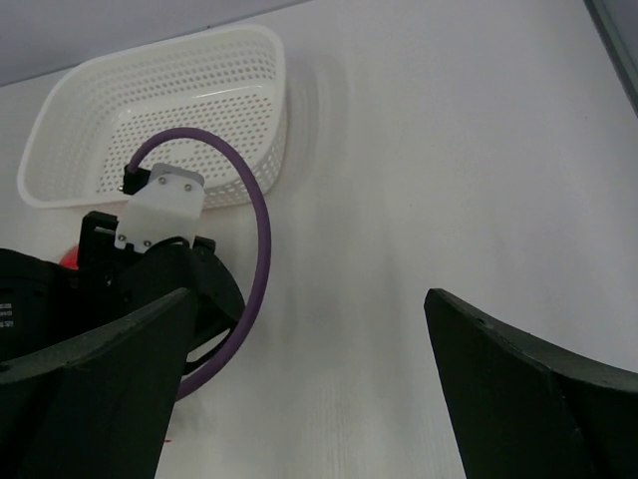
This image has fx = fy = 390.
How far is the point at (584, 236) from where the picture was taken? 37.4 cm
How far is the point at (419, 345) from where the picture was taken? 37.4 cm
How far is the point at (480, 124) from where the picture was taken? 44.8 cm
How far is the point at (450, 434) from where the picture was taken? 33.9 cm
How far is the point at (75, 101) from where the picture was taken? 56.3 cm
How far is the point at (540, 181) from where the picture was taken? 40.5 cm
